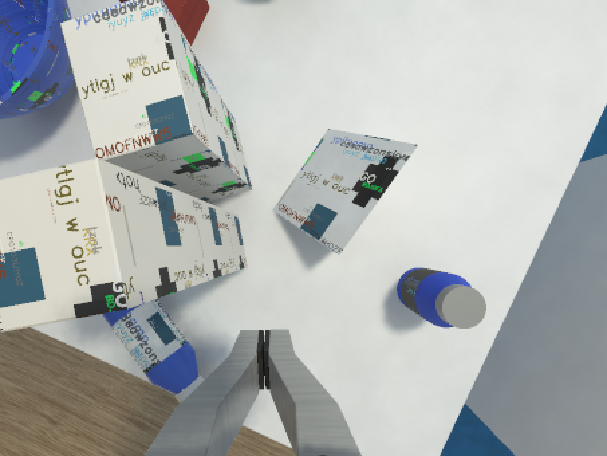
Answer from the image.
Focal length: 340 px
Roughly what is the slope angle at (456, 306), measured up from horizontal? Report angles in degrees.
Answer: 0°
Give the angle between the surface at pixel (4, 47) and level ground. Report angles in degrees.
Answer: 52°
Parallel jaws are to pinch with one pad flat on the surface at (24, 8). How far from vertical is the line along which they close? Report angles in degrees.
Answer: 55°
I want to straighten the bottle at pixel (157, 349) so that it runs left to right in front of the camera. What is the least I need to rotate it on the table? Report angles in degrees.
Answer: 53°
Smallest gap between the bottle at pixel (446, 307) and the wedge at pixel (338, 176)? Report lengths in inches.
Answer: 3 inches
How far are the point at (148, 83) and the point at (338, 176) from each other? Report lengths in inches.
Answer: 7 inches
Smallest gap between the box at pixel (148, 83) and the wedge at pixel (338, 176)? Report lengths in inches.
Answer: 1 inch
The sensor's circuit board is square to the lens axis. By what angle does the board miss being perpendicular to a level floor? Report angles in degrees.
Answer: 87°
